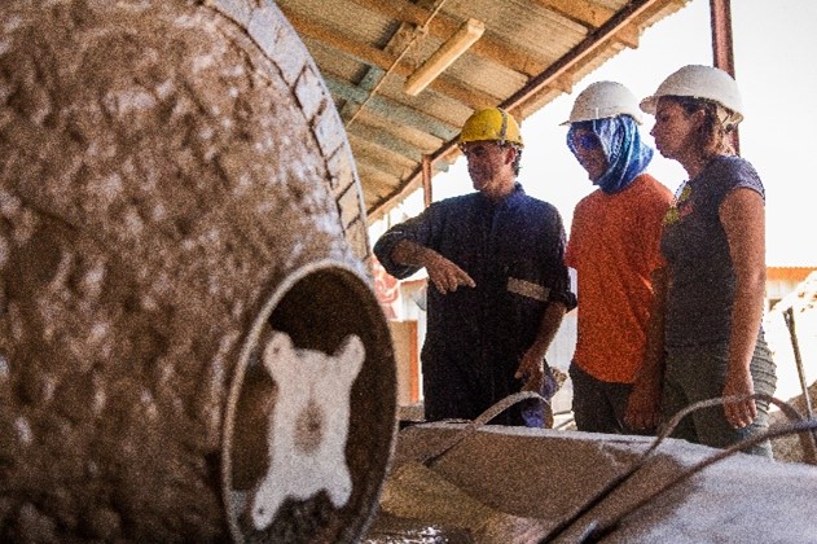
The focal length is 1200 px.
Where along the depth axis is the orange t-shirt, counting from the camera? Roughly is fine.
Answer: 4.1 metres.
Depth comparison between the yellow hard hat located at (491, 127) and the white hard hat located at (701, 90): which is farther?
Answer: The yellow hard hat.
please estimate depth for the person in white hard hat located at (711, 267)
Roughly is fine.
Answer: 3.6 metres.
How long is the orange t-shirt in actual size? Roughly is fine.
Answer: 0.7 metres.
